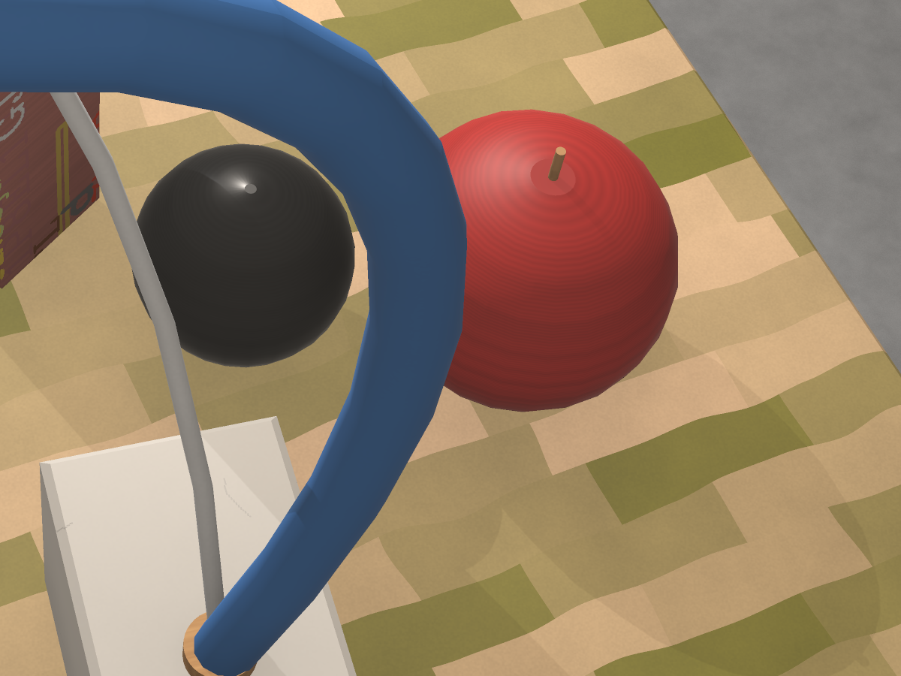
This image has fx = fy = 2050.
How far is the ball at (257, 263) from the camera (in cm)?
50.6
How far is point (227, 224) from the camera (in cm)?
49.6
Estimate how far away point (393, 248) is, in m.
0.26
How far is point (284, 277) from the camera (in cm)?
49.9
